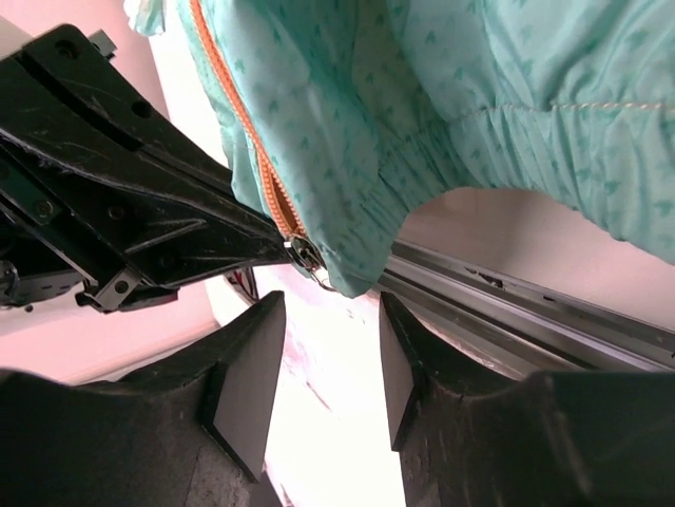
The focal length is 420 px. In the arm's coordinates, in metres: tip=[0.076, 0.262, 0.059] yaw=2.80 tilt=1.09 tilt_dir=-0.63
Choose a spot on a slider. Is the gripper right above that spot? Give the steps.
Slider: at (304, 252)
Where the gripper would land: (427, 268)
Offset right in the picture ≈ 0.002 m
Offset up in the picture ≈ 0.027 m
Picture right, in the arm's axes = (cos(yaw), sin(yaw)) = (cos(2.80), sin(2.80)) = (-0.942, 0.335)
Picture up, in the arm's axes = (-sin(yaw), cos(yaw)) = (-0.335, -0.942)
Move = offset right × picture right + offset up × picture up = 0.002 × (-0.942, 0.335) + 0.027 × (-0.335, -0.942) = (-0.011, -0.025) m
Target = tip + move = (0.076, 0.262) + (-0.011, -0.025) = (0.065, 0.237) m
Length of the move = √((-0.011)² + (-0.025)²) = 0.027 m
Lined up (within 0.02 m)? 0.027 ≥ 0.02, so no
